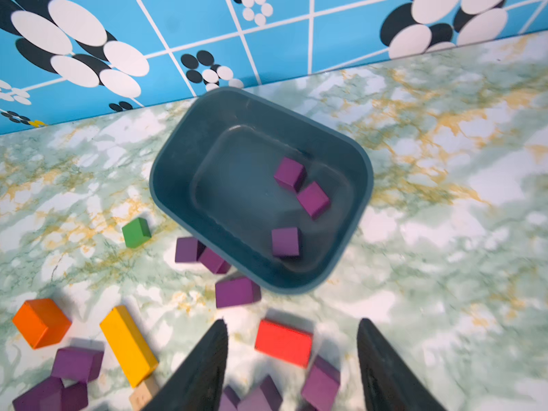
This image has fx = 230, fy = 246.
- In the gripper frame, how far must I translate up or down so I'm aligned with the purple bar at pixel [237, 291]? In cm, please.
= 12 down
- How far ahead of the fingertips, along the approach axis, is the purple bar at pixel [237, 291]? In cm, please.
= 13
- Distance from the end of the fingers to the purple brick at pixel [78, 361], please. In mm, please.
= 343
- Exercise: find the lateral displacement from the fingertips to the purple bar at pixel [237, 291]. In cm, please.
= 6 left
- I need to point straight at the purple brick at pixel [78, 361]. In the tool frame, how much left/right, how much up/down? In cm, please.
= 26 left, then 20 down
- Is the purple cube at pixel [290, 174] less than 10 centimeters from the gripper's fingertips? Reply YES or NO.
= NO
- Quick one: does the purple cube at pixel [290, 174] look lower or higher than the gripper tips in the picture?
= higher
